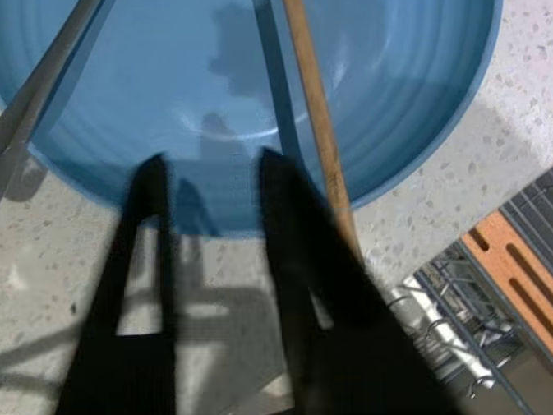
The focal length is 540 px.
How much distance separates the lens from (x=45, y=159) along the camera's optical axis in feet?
0.621

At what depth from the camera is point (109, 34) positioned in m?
0.224

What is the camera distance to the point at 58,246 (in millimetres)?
220

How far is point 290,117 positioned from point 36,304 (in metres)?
0.134

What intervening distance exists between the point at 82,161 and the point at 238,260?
7.7 centimetres

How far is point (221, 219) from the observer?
0.200 metres

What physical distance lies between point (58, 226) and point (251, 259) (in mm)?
85

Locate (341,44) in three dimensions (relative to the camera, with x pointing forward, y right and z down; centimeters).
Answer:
(23.0, 2.6, -6.8)

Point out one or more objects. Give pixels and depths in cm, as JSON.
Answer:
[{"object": "blue plate", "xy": [160, 81], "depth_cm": 22.3}, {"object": "fork", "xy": [62, 53], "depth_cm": 20.7}, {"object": "chopstick", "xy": [304, 68], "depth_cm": 19.7}]

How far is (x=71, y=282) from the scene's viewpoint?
0.219m

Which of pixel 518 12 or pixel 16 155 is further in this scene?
pixel 518 12

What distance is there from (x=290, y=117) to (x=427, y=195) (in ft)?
0.218

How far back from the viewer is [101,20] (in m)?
0.224

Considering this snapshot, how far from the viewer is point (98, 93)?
8.58 inches

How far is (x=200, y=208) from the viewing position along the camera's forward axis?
205mm

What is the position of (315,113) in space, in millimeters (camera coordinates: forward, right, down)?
(195, 13, -33)
